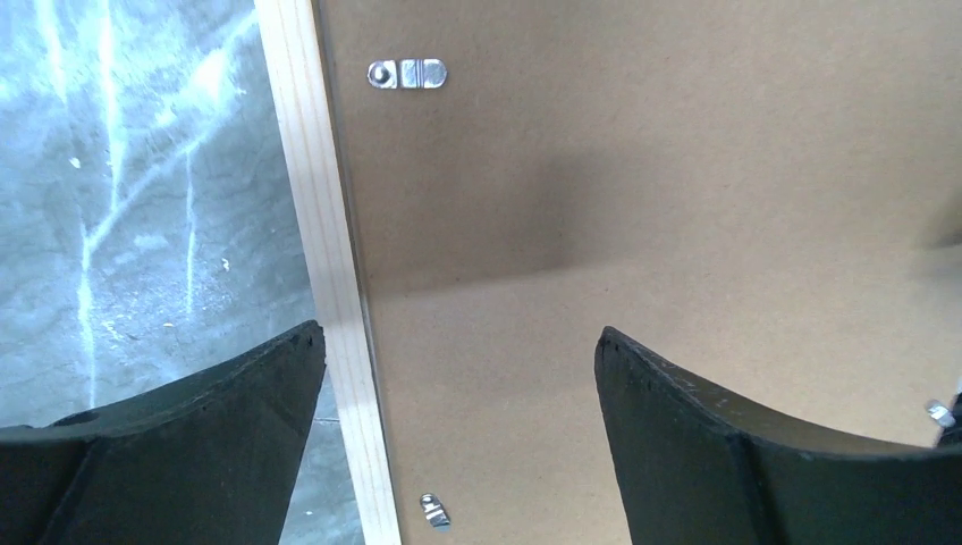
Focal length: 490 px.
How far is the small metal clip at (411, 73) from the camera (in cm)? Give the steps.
Actual size: about 2.5 cm
Edge pixels: (368, 73), (446, 73)
Size in pixels = 446 - 368 = 78 px
Depth = focal length * actual size / size in pixels = 490 * 2.5 / 78 = 15.7 cm
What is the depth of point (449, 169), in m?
0.172
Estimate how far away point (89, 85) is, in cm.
13.8
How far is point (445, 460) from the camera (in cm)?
21.6
